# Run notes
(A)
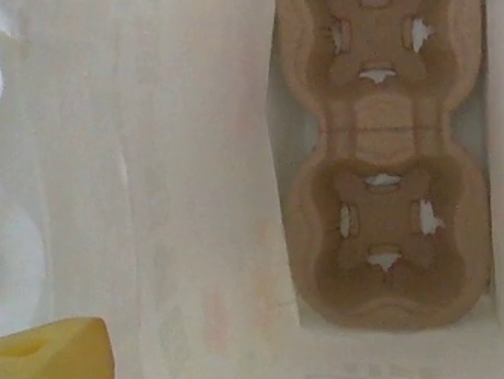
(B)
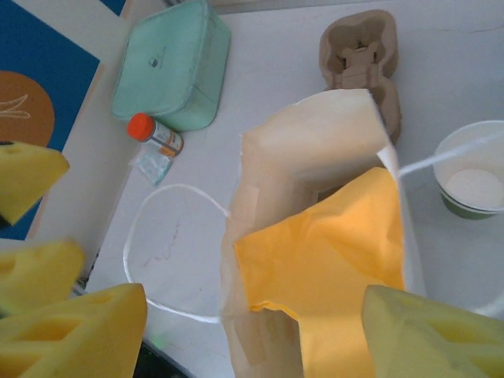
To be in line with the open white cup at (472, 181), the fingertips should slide 26.8 cm right.
